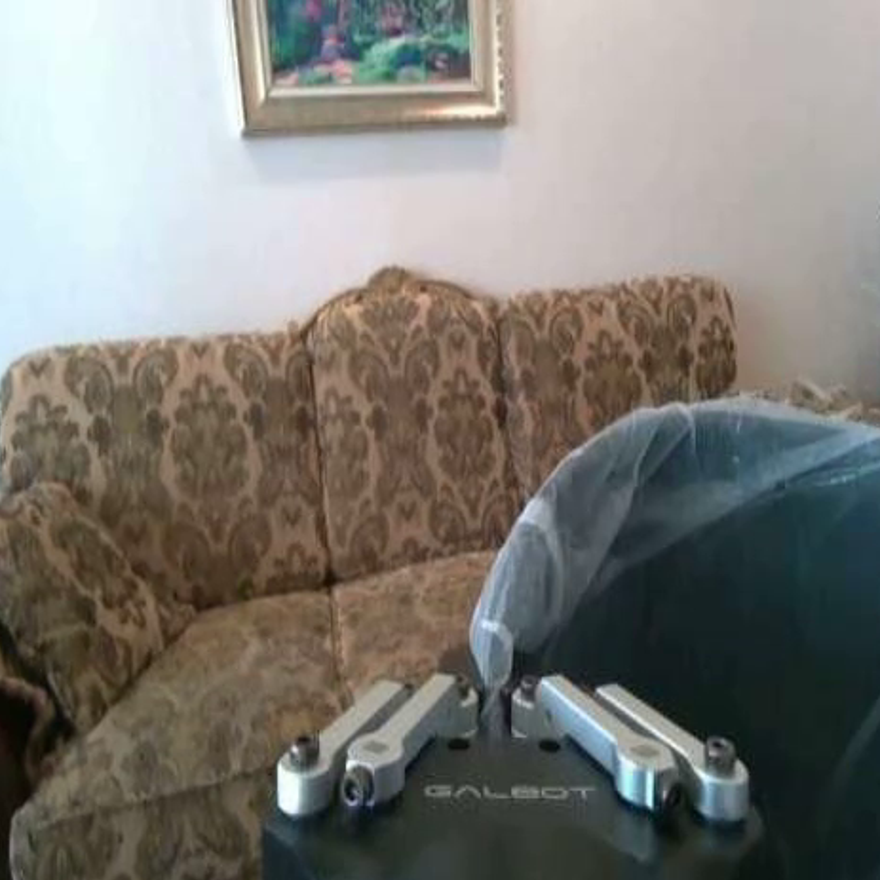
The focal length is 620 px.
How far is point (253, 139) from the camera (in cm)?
179.8
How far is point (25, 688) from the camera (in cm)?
103.9
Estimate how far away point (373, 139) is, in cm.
188.5
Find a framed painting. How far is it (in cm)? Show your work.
Pixel: (325, 65)
Edges: (238, 67), (502, 67)
Size in the image = 502 − 238 = 264 px
True size ≈ 78.4 cm
Depth = focal length × true size ÷ size in the image = 620 × 78.4 ÷ 264 = 184.1 cm
